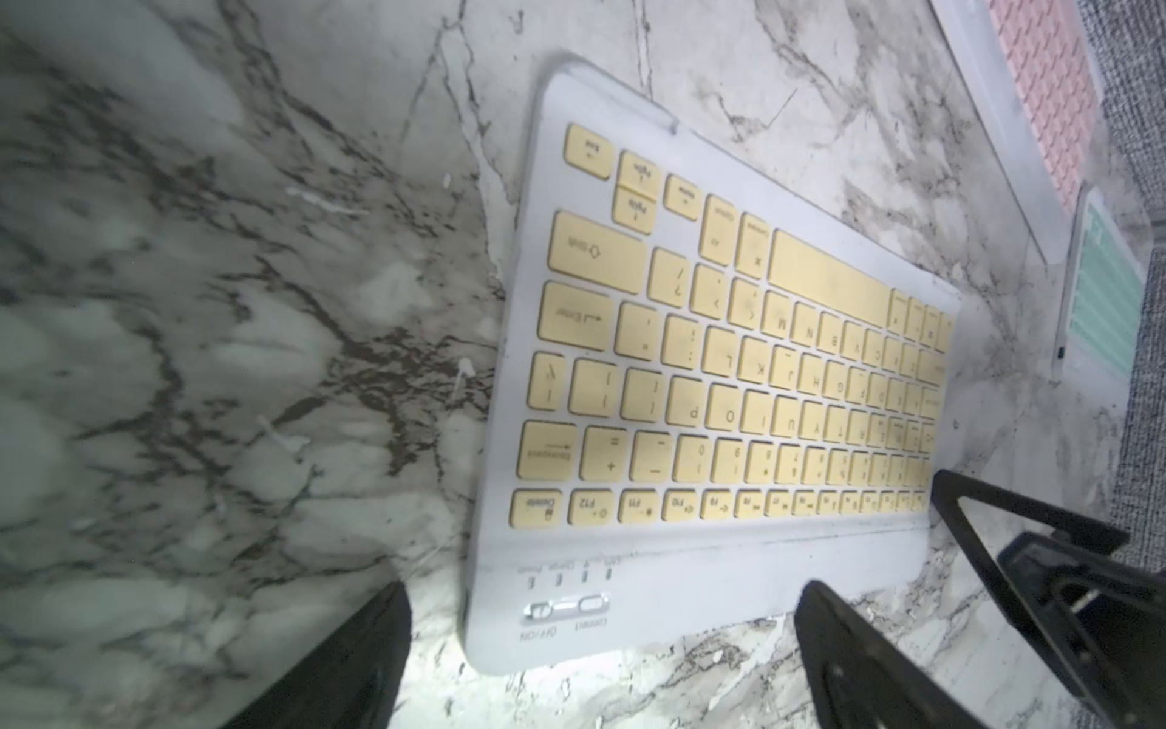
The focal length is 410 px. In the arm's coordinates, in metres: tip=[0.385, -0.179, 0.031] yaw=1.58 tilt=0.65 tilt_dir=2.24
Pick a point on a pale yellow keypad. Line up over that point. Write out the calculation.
Pale yellow keypad: pixel (548, 366)
Going straight down, the gripper lands at: (560, 563)
Gap right in the picture ≈ -0.003 m
Gap up in the picture ≈ 0.051 m
Picture right, in the arm's axes = (cos(yaw), sin(yaw)) = (cos(1.58), sin(1.58)) = (-0.009, 1.000)
Picture up, in the arm's axes = (-sin(yaw), cos(yaw)) = (-1.000, -0.009)
Move = gap right × picture right + gap up × picture up = -0.003 × (-0.009, 1.000) + 0.051 × (-1.000, -0.009) = (-0.051, -0.003) m
Target = tip + move = (0.385, -0.179) + (-0.051, -0.003) = (0.334, -0.182) m
Distance to move = √((-0.051)² + (-0.003)²) = 0.051 m
Lined up before the move (within 0.02 m)? 0.051 ≥ 0.02, so no
